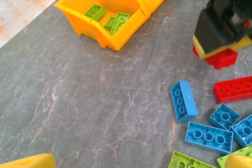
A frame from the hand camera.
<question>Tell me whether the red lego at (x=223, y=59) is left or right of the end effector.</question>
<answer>right</answer>
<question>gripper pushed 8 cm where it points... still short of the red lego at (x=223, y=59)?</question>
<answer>Yes.</answer>
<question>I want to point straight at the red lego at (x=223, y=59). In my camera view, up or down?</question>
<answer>up</answer>
